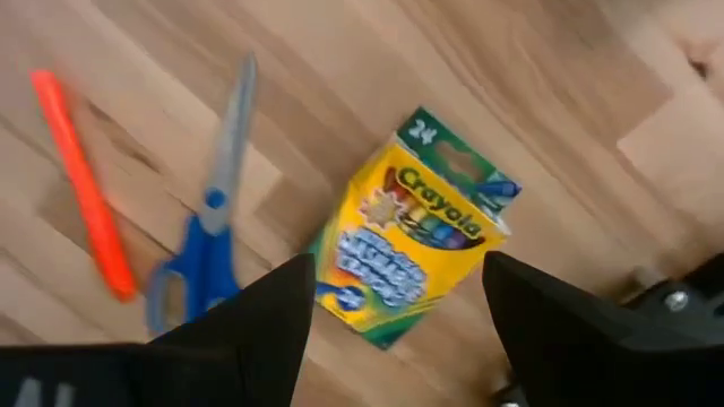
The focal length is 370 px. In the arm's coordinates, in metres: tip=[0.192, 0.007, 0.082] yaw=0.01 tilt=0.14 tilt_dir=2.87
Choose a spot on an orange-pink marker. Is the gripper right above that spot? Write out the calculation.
Orange-pink marker: at (78, 180)
Where the gripper would land: (410, 191)
Gap right in the image ≈ -0.190 m
Gap up in the image ≈ -0.002 m
Image right, in the arm's axes = (cos(yaw), sin(yaw)) = (cos(0.01), sin(0.01)) = (1.000, 0.010)
Image up, in the arm's axes = (-sin(yaw), cos(yaw)) = (-0.010, 1.000)
Move = gap right × image right + gap up × image up = -0.190 × (1.000, 0.010) + (-0.002) × (-0.010, 1.000) = (-0.190, -0.004) m
New position = tip + move = (0.192, 0.007) + (-0.190, -0.004) = (0.002, 0.003) m
Length of the move = √((-0.190)² + (-0.004)²) = 0.190 m
Lined up (within 0.02 m)? 0.190 ≥ 0.02, so no
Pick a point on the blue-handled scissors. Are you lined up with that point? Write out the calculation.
Blue-handled scissors: at (208, 231)
Where the gripper would land: (410, 191)
Gap right in the image ≈ -0.118 m
Gap up in the image ≈ -0.033 m
Image right, in the arm's axes = (cos(yaw), sin(yaw)) = (cos(0.01), sin(0.01)) = (1.000, 0.010)
Image up, in the arm's axes = (-sin(yaw), cos(yaw)) = (-0.010, 1.000)
Move = gap right × image right + gap up × image up = -0.118 × (1.000, 0.010) + (-0.033) × (-0.010, 1.000) = (-0.118, -0.034) m
New position = tip + move = (0.192, 0.007) + (-0.118, -0.034) = (0.074, -0.027) m
Length of the move = √((-0.118)² + (-0.034)²) = 0.123 m
Lined up (within 0.02 m)? 0.123 ≥ 0.02, so no
